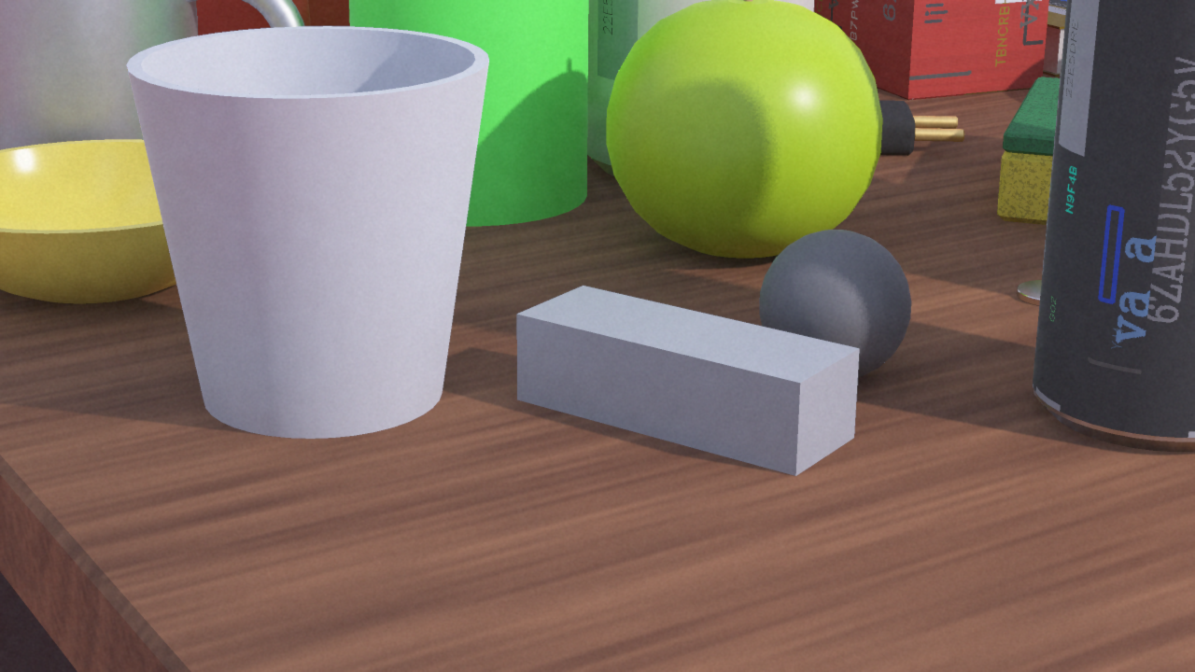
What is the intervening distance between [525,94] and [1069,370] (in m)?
0.207

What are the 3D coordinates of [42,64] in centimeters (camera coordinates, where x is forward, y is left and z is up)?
(55.7, 16.0, 7.8)

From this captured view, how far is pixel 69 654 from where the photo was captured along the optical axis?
0.383 meters

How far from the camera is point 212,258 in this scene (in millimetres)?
406

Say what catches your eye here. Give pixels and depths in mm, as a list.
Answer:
- cup (314,216): 396 mm
- ball (839,294): 436 mm

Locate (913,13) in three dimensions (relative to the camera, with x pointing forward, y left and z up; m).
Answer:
(0.731, -0.120, 0.122)

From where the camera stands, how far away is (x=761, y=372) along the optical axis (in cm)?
40.2

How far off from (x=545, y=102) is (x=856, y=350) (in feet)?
0.613

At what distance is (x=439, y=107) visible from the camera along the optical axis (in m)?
0.399

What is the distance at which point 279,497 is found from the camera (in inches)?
15.42

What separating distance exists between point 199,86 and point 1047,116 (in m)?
0.278

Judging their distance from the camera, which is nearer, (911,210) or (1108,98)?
(1108,98)

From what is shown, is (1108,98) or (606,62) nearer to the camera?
(1108,98)

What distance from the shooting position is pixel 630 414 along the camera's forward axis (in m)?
0.425

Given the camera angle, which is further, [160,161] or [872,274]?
[872,274]

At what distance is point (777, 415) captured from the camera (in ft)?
1.321

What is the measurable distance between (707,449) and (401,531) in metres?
0.074

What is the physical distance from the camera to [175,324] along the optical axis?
491mm
